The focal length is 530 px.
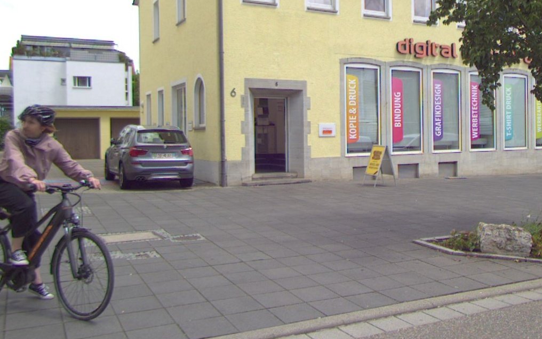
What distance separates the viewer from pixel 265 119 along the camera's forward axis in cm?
1940

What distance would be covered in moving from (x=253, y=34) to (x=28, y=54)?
130 feet

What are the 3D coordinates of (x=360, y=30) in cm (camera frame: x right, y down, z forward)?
(287, -427, 1640)

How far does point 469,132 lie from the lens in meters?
18.7

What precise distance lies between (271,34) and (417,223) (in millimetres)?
8424

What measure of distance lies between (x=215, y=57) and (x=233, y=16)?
125cm

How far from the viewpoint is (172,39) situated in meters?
18.6

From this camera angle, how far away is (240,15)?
14.7 m

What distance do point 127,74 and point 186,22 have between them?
122 feet

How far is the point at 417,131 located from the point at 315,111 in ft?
13.4

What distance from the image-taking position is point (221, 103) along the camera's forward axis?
14.5 m

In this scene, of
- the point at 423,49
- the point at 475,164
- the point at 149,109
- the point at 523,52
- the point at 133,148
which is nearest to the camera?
the point at 523,52

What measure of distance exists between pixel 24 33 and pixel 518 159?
44745 mm

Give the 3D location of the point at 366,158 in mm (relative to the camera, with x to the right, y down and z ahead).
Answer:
(2838, -298, 15385)

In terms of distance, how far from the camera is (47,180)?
4.67 meters

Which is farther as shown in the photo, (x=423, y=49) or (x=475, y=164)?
(x=475, y=164)

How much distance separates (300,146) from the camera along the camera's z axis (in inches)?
621

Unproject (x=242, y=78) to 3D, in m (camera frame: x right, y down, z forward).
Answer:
(-0.79, -2.47, 14.86)

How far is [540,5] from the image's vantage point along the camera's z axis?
6.57 meters

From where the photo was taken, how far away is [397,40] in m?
16.9

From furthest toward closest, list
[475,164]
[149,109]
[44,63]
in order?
1. [44,63]
2. [149,109]
3. [475,164]

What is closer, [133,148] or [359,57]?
[133,148]

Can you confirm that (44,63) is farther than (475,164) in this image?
Yes
